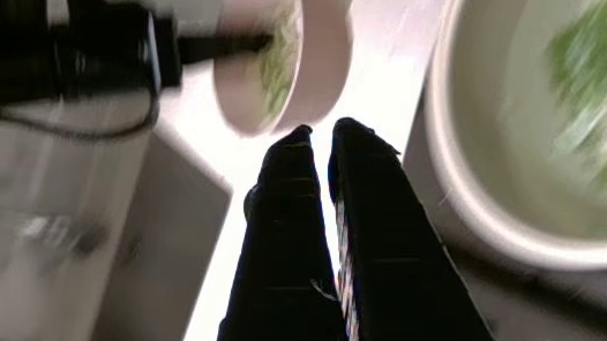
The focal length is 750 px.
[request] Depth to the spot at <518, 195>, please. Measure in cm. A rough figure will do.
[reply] 44 centimeters
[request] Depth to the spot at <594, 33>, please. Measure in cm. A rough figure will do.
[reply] 47 centimeters
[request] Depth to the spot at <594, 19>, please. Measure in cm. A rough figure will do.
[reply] 47 centimeters
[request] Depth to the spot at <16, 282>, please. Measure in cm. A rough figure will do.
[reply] 139 centimeters
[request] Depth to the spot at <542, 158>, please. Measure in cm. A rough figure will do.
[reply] 47 centimeters
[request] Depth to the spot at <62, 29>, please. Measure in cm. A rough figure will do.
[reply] 48 centimeters
